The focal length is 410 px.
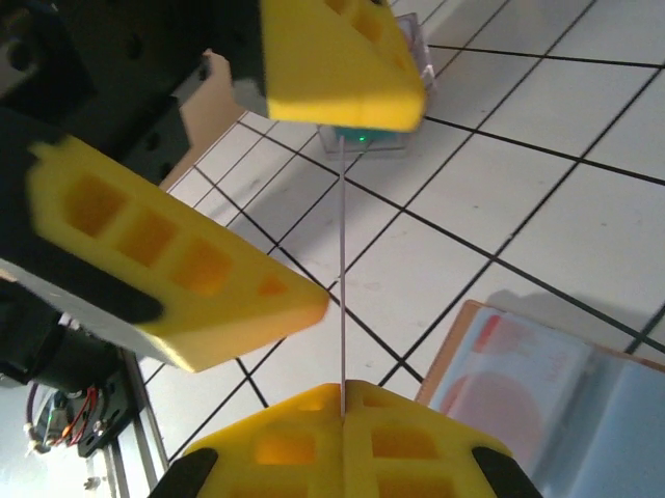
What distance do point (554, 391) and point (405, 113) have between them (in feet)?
0.59

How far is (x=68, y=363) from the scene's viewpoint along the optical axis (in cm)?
41.5

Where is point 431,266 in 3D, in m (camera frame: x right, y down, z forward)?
(0.078, 0.010, 0.321)

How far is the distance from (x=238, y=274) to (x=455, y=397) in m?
0.20

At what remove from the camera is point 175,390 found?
0.39 metres

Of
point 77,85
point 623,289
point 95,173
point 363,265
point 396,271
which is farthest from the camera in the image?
point 363,265

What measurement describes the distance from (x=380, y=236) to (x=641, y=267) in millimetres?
189

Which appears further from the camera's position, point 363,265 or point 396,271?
point 363,265

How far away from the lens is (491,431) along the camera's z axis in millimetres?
228

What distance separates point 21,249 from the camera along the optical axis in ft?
0.23

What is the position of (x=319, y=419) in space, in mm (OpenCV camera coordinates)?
(-2, 29, 72)

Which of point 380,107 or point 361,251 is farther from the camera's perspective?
point 361,251

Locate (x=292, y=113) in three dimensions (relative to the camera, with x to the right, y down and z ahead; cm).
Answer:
(-1.4, -5.1, 15.0)

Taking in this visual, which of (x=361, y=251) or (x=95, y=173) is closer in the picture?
(x=95, y=173)

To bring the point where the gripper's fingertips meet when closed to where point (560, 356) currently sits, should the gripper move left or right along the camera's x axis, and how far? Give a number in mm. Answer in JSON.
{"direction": "right", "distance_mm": 126}

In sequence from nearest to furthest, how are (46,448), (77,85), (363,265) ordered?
1. (77,85)
2. (363,265)
3. (46,448)

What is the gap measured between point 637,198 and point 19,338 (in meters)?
0.51

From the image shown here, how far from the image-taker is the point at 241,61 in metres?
0.14

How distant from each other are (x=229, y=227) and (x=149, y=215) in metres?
0.43

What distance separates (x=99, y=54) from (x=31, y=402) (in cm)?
53.8

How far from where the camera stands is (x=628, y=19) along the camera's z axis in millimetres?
354

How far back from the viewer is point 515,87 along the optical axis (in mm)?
381

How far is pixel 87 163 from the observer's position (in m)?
0.08

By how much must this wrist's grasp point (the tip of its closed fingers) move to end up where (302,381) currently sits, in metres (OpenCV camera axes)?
(-0.025, 0.067, 0.230)

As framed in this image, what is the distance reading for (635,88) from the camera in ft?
1.02

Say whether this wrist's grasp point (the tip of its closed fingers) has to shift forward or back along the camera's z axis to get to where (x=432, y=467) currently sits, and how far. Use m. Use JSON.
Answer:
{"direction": "back", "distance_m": 0.036}

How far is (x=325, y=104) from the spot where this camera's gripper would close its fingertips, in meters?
0.10
